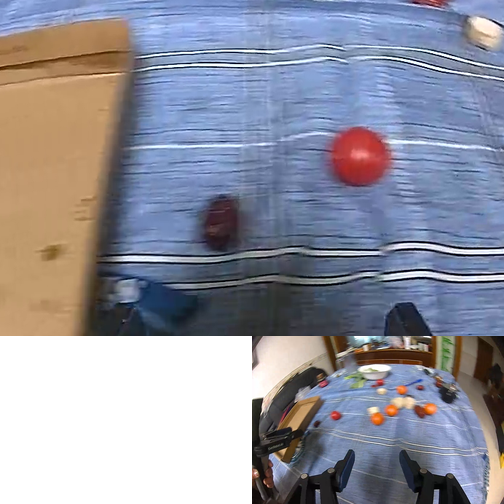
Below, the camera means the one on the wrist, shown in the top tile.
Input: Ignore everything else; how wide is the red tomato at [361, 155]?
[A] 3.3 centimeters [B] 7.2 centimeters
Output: [A] 3.3 centimeters
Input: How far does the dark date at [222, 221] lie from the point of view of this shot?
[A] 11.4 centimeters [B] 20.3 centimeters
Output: [B] 20.3 centimeters
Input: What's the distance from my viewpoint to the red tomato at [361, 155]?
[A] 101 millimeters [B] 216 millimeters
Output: [B] 216 millimeters
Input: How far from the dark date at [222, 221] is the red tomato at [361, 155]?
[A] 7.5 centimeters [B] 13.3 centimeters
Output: [A] 7.5 centimeters
